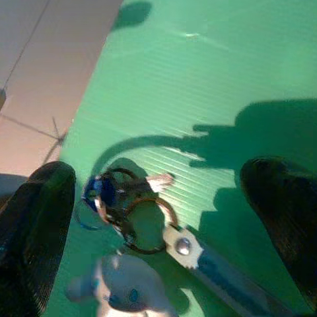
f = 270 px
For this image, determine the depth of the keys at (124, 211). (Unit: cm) 12 cm.
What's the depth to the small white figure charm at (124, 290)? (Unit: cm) 9 cm.
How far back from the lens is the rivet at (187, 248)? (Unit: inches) 4 in.
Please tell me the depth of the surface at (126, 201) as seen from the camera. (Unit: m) 0.12 m.
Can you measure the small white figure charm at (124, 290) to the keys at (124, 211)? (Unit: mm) 36 mm.
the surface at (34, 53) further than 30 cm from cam Yes.
